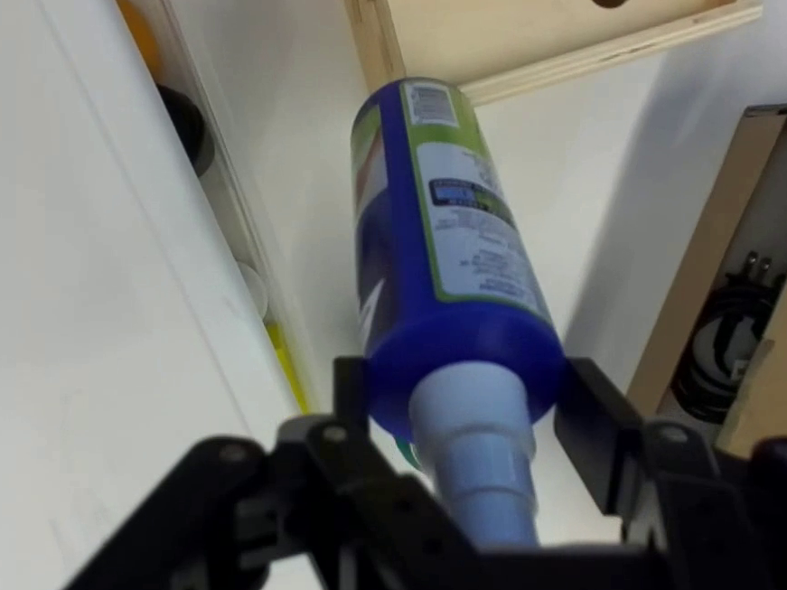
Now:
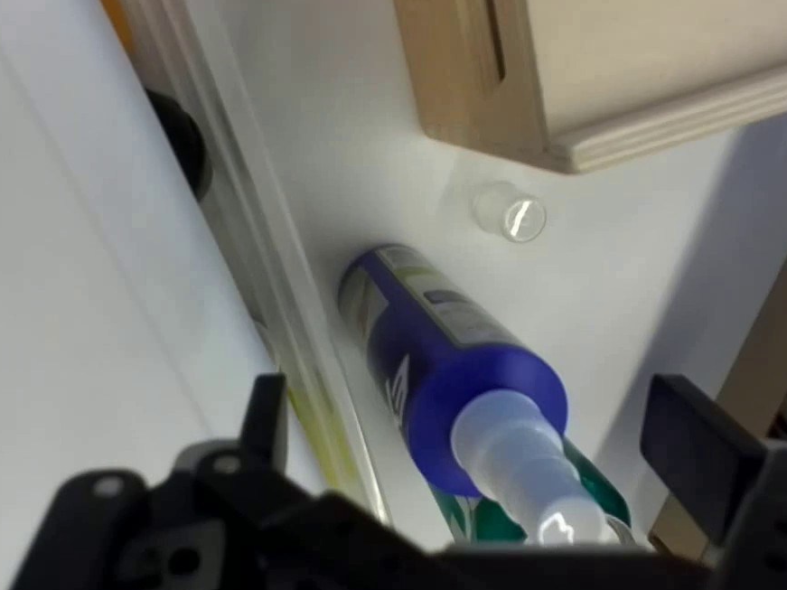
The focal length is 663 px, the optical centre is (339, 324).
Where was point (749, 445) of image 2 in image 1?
on the gripper
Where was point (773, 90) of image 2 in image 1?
[563, 63]
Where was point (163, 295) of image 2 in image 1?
[154, 207]
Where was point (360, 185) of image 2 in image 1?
[327, 164]
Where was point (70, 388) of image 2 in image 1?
[93, 272]
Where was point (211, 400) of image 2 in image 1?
[187, 283]
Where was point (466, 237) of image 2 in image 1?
hidden
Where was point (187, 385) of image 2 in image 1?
[170, 272]
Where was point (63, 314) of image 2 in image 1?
[89, 219]
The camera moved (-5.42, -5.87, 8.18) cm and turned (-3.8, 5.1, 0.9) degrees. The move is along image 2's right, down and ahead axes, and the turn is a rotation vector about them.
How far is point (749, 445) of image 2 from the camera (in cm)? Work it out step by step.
Same point in image 1: it moves with the camera, so can't triangulate
Estimated depth ≈ 12.6 cm
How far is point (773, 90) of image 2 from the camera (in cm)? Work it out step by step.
Same point in image 1: (563, 63)
Lens distortion: small
Without the rotation = (563, 63) rotated by (3.8, -5.1, -0.9) degrees = (500, 15)
Shift in x = 500 - 773 = -273 px
Pixels from centre = 500 - 339 = 161 px
Depth = (focal length × move right - pixels from centre × move ahead) / shift = (663 × (-5.42) - 161 × 8.18) / (-273) = (-3593.46 - 1316.98) / (-273) = -4910.44 / (-273) = 18.0 cm
